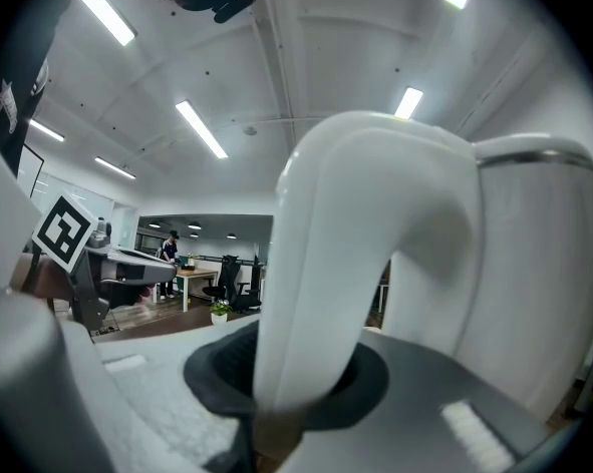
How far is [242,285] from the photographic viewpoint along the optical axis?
8.626 feet

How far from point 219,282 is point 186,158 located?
10.840 feet

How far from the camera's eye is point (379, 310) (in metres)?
3.27

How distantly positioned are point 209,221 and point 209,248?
968mm

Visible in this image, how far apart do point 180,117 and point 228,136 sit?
1076mm

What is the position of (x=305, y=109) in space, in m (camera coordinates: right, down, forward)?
(0.162, -2.060, 2.052)

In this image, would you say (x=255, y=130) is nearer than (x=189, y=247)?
Yes

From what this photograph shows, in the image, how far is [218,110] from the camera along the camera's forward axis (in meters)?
2.08

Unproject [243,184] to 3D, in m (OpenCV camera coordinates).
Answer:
(-1.310, -1.288, 3.532)

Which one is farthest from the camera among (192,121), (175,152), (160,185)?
(160,185)

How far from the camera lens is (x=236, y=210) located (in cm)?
349.5

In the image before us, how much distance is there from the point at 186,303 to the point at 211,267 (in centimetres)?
112.1

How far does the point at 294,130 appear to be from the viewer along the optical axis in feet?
7.95

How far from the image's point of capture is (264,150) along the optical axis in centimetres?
314.8

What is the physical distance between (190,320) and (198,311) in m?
0.17

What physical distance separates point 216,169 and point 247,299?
336.8 cm

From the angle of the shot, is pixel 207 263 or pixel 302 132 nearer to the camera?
pixel 302 132

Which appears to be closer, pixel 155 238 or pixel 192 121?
pixel 192 121

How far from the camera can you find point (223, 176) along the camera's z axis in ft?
11.70

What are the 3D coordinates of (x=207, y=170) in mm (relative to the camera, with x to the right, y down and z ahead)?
(-2419, -1810, 3585)

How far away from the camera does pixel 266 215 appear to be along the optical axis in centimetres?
353.4

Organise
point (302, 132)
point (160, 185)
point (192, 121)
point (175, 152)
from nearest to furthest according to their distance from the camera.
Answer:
point (192, 121)
point (302, 132)
point (175, 152)
point (160, 185)

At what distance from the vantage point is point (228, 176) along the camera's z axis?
3.56 m
